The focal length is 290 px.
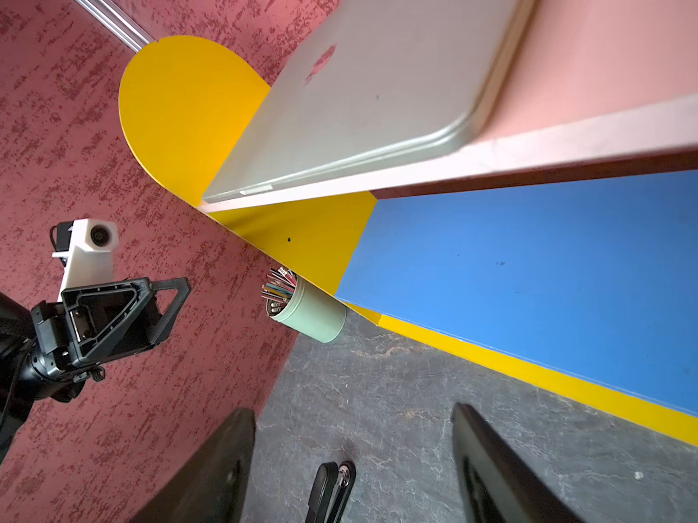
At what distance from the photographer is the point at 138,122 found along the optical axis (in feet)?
1.120

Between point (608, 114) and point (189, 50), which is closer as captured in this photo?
point (608, 114)

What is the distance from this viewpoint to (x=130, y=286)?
0.902ft

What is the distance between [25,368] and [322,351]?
498 mm

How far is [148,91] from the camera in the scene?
1.131 feet

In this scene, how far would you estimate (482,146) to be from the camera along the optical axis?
0.285ft

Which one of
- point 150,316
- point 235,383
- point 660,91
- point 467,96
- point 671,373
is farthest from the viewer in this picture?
point 235,383

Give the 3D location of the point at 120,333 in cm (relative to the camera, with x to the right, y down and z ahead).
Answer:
(-21.1, 6.2, 27.1)

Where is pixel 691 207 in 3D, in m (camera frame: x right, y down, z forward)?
(0.299, -0.044, 0.255)

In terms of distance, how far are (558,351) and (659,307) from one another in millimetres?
81

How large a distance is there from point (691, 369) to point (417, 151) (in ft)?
0.918

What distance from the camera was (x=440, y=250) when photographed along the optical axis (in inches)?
16.51

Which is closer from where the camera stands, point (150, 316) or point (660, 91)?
point (660, 91)

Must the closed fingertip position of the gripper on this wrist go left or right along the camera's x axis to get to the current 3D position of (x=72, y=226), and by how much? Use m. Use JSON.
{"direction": "left", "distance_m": 0.291}

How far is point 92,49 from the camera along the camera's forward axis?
54.9 centimetres

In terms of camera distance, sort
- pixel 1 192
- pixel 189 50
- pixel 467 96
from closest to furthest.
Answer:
1. pixel 467 96
2. pixel 189 50
3. pixel 1 192

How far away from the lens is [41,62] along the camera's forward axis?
0.510 metres

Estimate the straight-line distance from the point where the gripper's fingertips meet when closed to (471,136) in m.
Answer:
0.091

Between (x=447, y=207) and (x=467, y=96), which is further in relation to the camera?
(x=447, y=207)

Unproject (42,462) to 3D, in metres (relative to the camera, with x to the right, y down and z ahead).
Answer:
(-0.577, 0.353, 0.555)

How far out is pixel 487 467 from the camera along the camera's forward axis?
0.076m

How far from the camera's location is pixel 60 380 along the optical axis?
1.014 feet

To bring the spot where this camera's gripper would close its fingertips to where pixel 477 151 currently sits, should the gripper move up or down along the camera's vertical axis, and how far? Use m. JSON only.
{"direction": "up", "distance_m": 0.080}

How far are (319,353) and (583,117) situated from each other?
697 millimetres

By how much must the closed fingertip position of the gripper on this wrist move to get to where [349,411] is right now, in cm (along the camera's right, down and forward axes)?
(0.0, 22.4, 48.1)

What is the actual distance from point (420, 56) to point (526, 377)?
16.59 inches

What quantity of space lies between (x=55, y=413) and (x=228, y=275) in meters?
0.392
